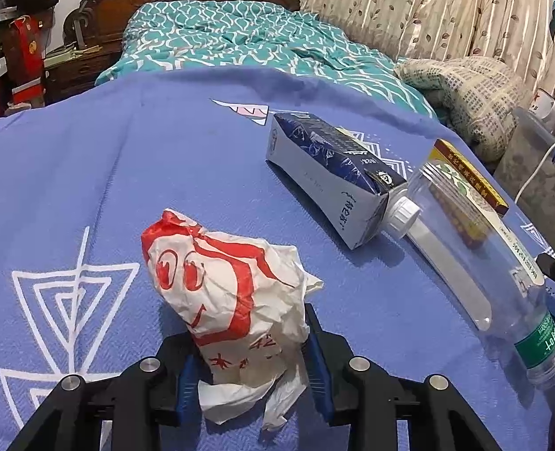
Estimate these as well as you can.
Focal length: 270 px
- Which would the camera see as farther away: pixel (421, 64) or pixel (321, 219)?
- pixel (421, 64)
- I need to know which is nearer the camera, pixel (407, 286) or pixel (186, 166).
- pixel (407, 286)
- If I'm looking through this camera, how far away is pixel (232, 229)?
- 17.3 cm
